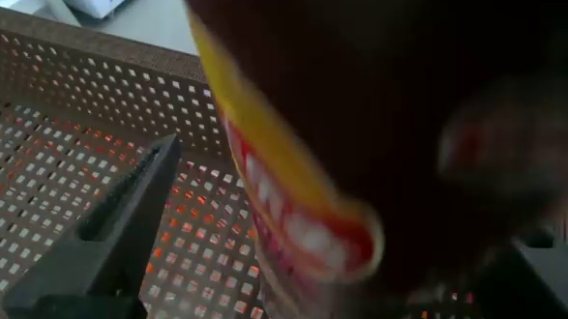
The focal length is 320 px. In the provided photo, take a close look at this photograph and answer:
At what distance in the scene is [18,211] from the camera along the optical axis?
23.5 cm

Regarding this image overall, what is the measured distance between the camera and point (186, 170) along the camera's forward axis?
0.242m

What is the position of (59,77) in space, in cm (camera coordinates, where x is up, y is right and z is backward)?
(6.4, -17.6, -24.2)

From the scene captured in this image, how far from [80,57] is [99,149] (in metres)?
0.074

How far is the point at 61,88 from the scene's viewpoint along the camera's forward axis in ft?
0.828

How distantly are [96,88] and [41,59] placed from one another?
0.156 feet

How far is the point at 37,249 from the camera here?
0.715 ft

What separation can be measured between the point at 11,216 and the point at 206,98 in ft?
0.595

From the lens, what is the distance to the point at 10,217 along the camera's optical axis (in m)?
0.233

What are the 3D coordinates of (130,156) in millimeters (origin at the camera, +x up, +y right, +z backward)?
(3, -123, -250)

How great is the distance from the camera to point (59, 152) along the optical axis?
0.841ft

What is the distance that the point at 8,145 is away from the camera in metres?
0.263

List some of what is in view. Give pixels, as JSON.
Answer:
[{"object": "can", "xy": [355, 132]}]

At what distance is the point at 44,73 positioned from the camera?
0.804 ft

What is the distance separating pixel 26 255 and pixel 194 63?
18.1 centimetres
